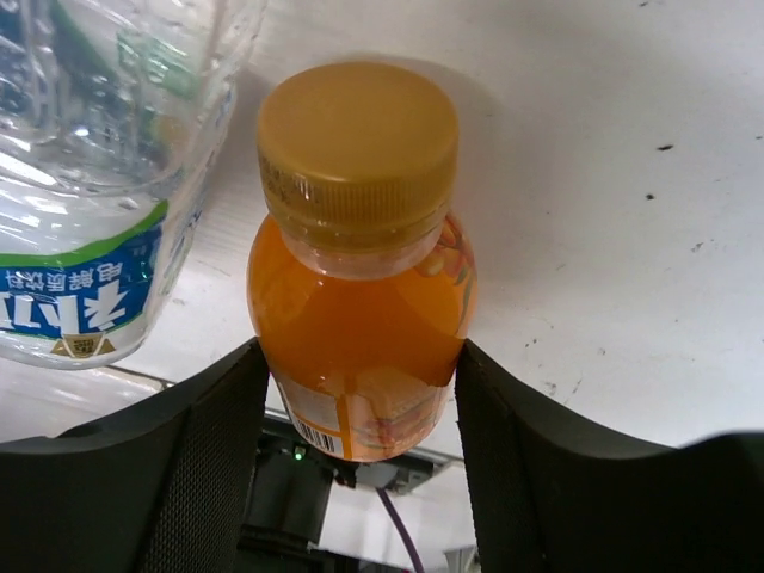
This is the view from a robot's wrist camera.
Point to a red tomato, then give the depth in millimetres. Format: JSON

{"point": null, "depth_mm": null}

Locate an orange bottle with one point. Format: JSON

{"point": [359, 300]}

